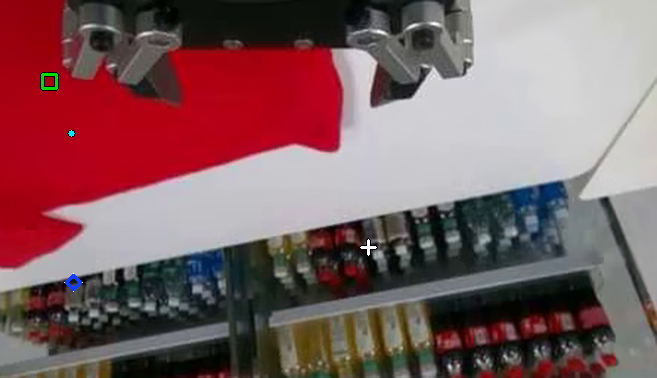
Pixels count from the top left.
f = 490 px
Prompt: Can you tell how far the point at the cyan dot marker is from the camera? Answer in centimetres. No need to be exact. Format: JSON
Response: {"value_cm": 38}

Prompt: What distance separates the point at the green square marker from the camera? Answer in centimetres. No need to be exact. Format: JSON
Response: {"value_cm": 33}

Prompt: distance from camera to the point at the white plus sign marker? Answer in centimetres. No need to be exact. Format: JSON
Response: {"value_cm": 142}

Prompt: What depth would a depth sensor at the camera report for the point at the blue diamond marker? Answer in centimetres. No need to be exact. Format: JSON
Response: {"value_cm": 156}

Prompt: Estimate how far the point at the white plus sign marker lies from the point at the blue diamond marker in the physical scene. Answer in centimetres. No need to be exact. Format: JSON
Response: {"value_cm": 98}

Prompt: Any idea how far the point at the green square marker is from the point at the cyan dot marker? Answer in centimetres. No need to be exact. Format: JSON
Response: {"value_cm": 6}

